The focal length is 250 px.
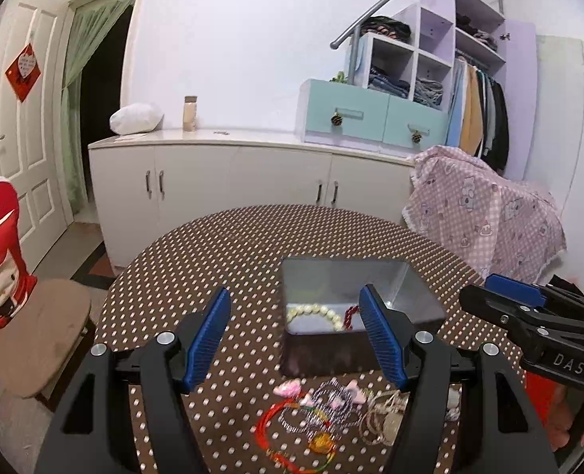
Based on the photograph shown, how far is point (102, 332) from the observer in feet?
0.593

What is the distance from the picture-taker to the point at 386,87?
0.910 meters

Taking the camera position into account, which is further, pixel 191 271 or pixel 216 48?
pixel 216 48

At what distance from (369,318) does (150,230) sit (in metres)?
1.184

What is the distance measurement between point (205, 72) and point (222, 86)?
0.143 meters

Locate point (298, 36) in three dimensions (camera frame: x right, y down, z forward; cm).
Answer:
(3.3, -110.6, 102.6)

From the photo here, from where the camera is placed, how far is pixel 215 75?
43.69 inches

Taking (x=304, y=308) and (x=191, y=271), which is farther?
(x=191, y=271)

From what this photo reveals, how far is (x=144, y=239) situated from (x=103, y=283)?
0.438 m

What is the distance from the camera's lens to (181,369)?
6.3 cm

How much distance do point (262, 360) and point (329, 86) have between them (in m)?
1.025

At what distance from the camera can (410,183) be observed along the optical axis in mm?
1029

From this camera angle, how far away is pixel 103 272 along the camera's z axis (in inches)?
45.90

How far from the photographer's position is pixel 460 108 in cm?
88.4

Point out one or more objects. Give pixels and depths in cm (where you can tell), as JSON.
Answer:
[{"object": "table", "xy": [229, 252], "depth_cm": 34.1}, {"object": "red cord bracelet", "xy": [289, 438]}, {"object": "pale bead bracelet", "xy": [313, 311]}, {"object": "open metal tin", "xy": [420, 299], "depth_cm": 21.3}]

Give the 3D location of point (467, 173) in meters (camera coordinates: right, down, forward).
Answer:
(0.667, -0.236, 0.744)

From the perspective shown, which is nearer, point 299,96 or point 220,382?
point 220,382

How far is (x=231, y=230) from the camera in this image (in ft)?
1.292
